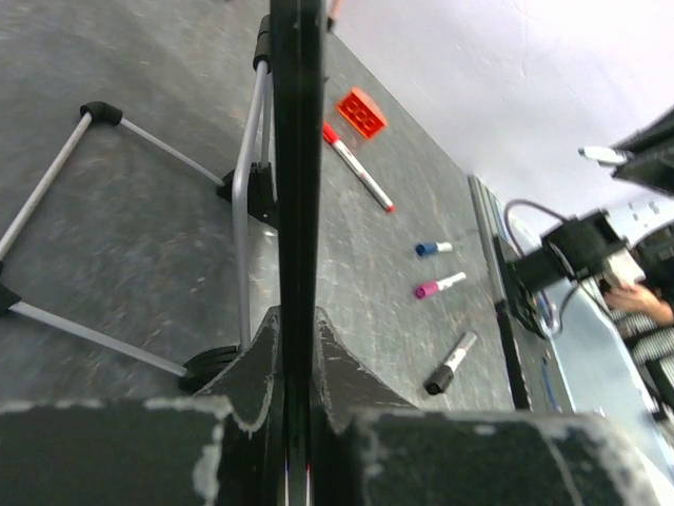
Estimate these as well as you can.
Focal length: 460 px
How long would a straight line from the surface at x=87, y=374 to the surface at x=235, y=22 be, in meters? approx. 0.45 meters
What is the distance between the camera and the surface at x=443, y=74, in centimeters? approx. 84 centimeters
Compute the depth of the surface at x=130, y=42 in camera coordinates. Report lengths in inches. approx. 13 inches
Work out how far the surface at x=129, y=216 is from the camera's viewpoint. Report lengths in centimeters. approx. 25 centimeters
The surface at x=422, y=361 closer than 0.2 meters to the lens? no
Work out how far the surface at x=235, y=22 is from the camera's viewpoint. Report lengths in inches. approx. 20 inches
